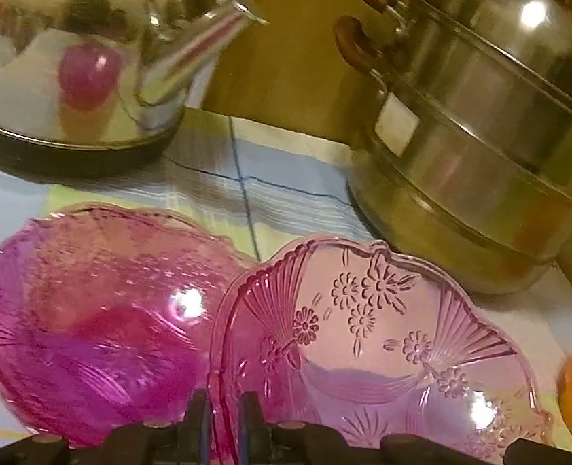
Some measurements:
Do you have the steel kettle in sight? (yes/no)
yes

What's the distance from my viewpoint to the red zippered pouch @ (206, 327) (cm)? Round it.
no red zippered pouch in view

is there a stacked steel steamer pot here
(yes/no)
yes

